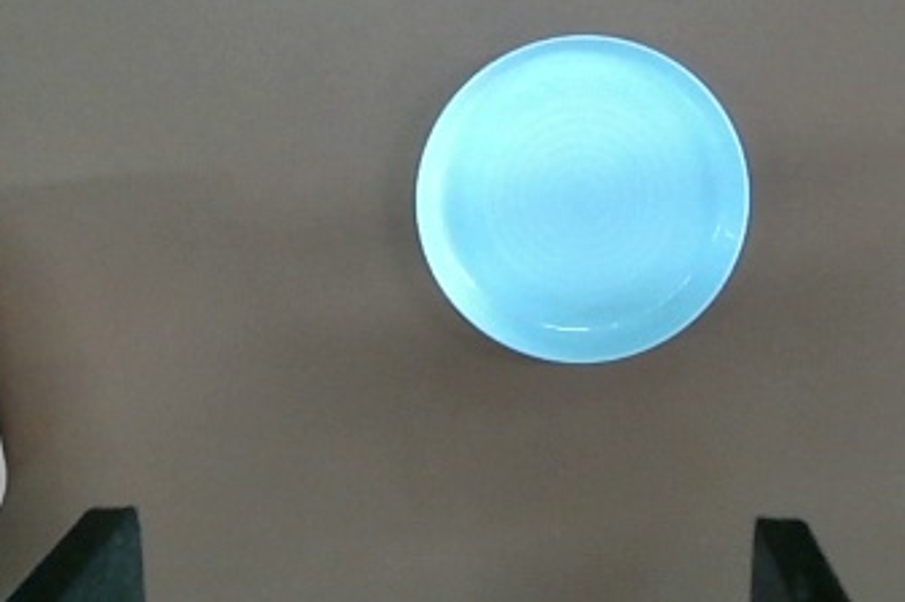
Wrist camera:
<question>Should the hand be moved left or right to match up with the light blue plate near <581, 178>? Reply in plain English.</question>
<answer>With the gripper as reference, the light blue plate near <581, 178> sits to the right.</answer>
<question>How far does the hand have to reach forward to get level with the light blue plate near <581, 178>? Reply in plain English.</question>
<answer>For the fingertips to be even with the light blue plate near <581, 178>, the arm must advance 16.8 inches.</answer>
